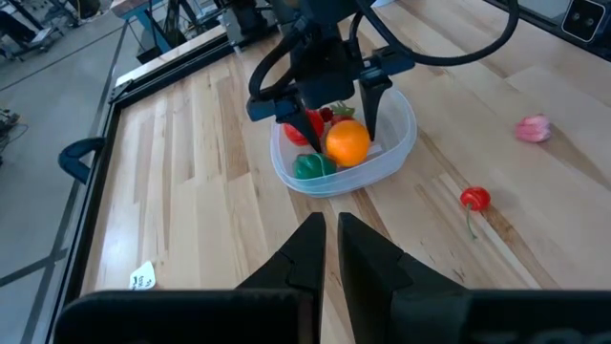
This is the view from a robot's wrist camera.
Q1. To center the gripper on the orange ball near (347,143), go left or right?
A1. right

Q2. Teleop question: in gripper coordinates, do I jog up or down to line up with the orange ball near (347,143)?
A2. down

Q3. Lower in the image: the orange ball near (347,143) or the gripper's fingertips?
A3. the gripper's fingertips

